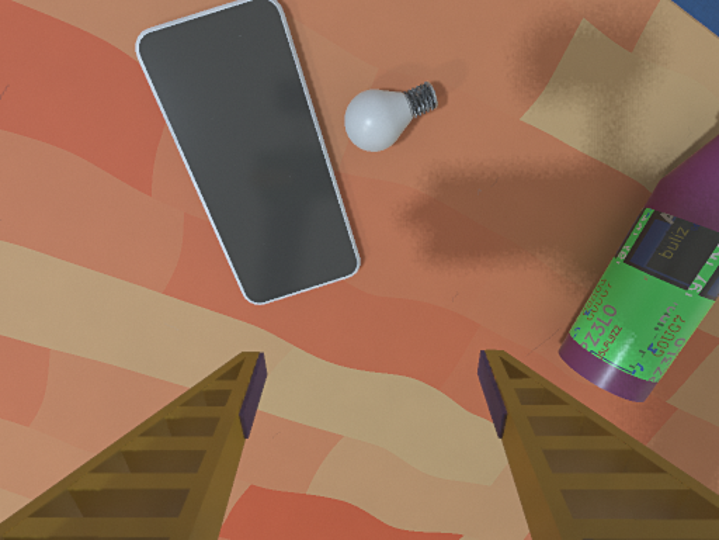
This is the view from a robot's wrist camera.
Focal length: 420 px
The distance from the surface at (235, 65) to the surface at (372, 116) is 7 cm.
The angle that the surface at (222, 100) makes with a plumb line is 90°.
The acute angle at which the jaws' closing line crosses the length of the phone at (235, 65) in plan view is 75°.
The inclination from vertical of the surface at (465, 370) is 90°.
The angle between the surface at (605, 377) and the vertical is 50°.
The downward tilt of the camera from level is 67°.
